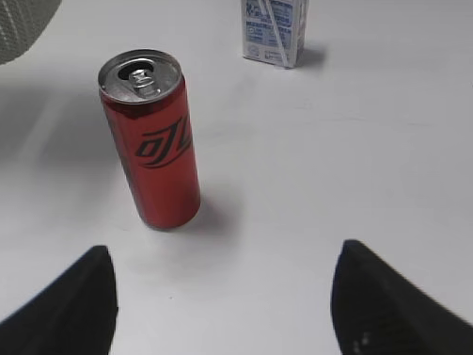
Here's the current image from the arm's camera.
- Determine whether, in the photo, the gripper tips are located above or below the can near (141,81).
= below
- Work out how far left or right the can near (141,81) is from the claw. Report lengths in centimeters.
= 4.9 to the left
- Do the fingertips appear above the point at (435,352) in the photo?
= yes
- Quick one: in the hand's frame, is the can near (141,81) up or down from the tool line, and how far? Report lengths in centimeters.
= 1.3 up
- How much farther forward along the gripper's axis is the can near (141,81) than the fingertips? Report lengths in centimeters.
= 19.0
